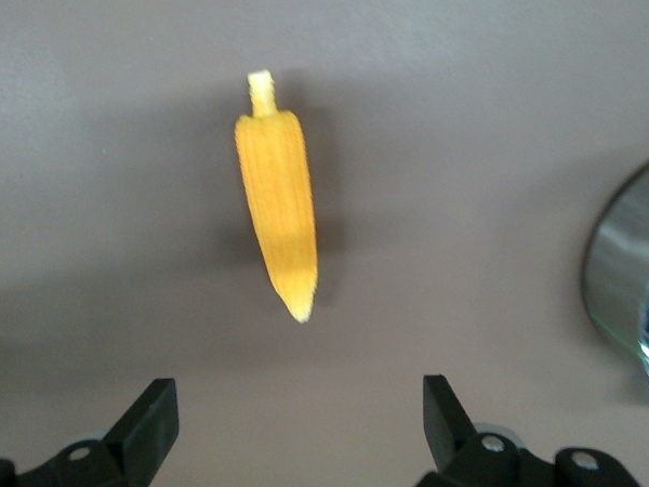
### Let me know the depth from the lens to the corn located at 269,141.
315 mm

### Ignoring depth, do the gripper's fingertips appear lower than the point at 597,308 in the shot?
yes

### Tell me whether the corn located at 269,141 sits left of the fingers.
yes

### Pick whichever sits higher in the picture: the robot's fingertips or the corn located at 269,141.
the corn located at 269,141

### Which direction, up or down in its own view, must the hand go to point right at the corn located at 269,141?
up

